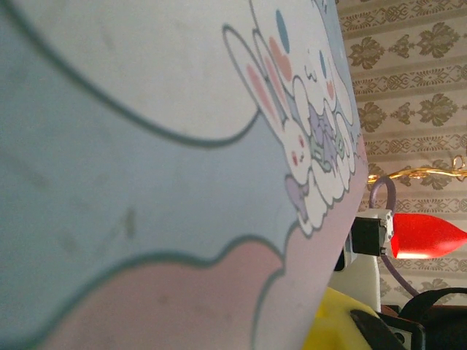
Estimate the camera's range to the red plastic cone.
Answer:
482 mm
